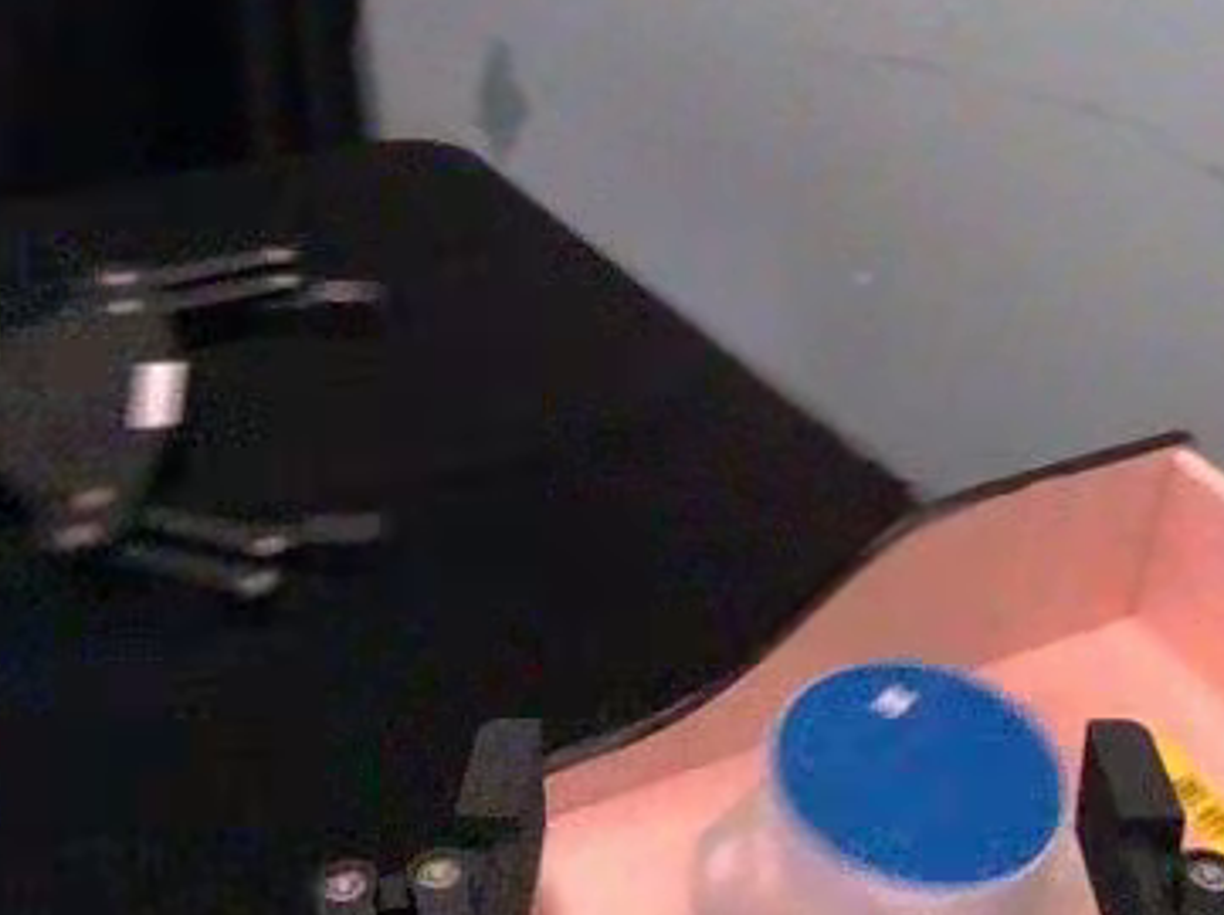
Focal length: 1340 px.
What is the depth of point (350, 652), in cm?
45.1
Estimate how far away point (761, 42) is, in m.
0.57
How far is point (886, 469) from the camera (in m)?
0.57
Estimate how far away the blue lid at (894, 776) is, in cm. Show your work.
Real size ≈ 4.8 cm
Edges: (774, 776), (1059, 776)
Apparent size = 1059 - 774 = 285 px
Depth = focal length · real size / apparent size = 1340 · 4.8 / 285 = 22.6 cm
